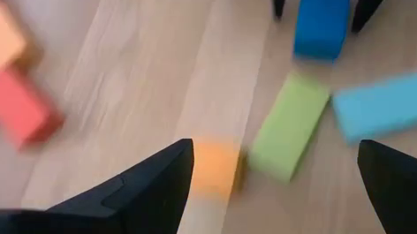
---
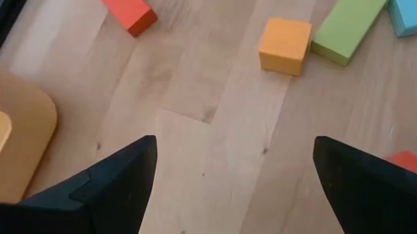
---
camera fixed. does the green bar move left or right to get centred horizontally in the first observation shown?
Left.
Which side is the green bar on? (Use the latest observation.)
Right.
